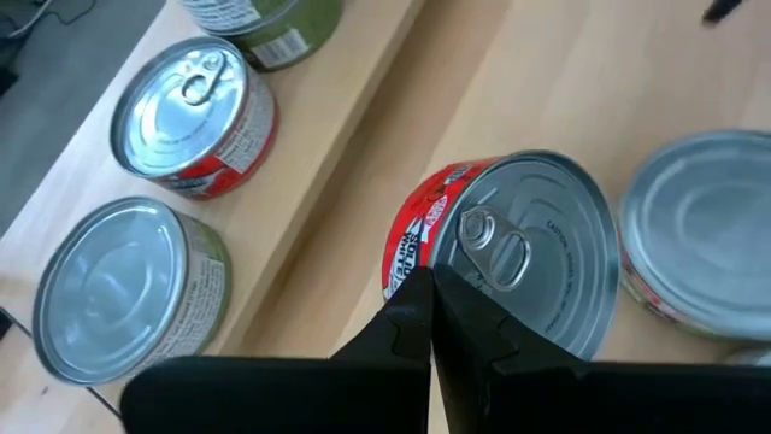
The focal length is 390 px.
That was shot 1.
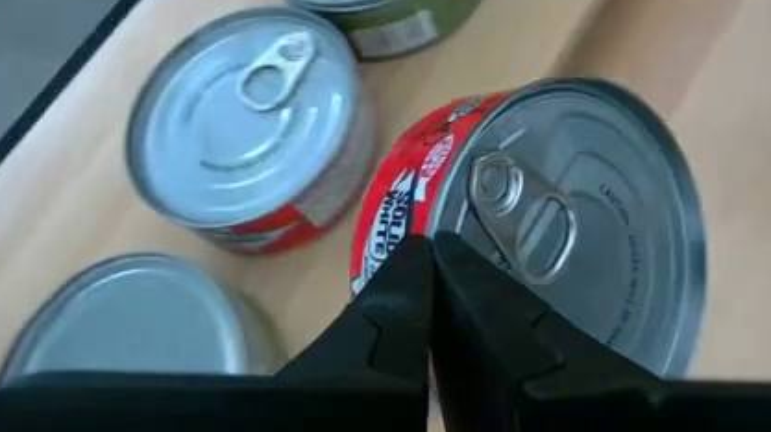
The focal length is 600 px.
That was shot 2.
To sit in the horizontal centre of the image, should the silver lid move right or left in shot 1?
left
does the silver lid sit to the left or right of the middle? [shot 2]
left
